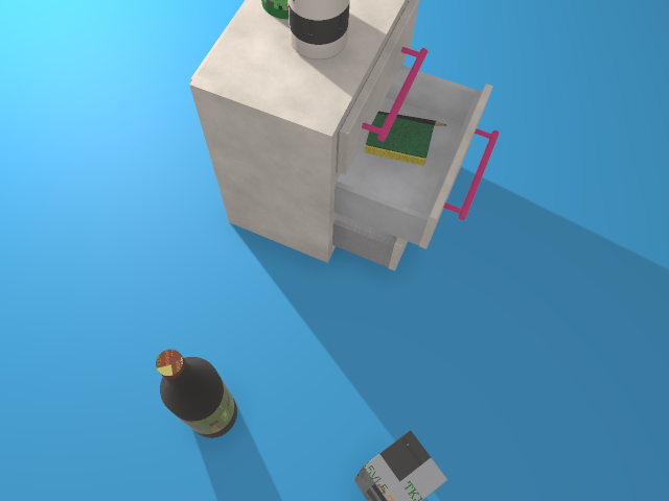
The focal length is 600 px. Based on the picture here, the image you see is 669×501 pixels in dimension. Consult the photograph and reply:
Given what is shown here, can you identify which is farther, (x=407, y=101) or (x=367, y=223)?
(x=407, y=101)

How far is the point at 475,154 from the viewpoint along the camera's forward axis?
44.92 inches

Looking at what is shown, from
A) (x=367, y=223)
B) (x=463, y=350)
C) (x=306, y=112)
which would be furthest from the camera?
(x=463, y=350)

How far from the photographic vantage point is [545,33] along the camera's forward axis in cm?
127.6

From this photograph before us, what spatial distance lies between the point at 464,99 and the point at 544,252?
30.6 centimetres

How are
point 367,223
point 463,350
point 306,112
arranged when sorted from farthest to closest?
1. point 463,350
2. point 367,223
3. point 306,112

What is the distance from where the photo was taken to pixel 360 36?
779 millimetres

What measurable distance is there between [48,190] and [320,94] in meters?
0.62

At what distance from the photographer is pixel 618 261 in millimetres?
1052

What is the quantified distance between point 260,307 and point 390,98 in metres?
0.42

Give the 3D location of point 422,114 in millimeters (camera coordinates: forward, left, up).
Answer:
(1011, -147, 228)

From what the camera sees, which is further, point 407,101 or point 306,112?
point 407,101

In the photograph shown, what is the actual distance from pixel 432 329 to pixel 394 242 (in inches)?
6.35

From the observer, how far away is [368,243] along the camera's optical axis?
0.97m

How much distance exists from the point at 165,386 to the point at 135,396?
244mm

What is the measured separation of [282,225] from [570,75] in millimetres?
685

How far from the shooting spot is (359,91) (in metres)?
0.76

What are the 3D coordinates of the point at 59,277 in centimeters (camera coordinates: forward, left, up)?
(101.4, 47.4, -4.6)

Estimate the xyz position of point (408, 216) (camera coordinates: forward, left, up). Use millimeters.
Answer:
(849, -103, 48)

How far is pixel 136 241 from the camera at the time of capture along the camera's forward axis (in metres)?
1.05

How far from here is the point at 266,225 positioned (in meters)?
1.01

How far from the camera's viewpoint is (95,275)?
1.02 metres
